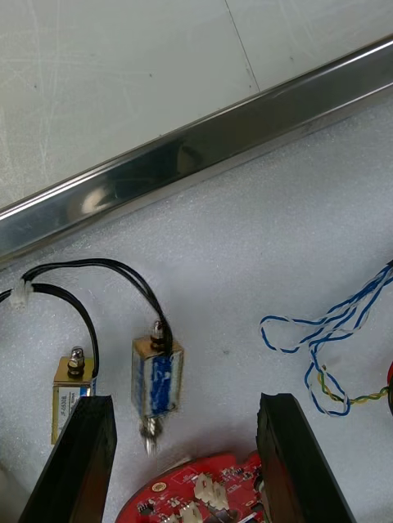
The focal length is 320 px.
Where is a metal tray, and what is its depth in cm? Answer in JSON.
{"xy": [204, 153], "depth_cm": 8.4}
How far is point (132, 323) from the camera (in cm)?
12.7
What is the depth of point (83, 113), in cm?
10.6
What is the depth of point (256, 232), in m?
0.121
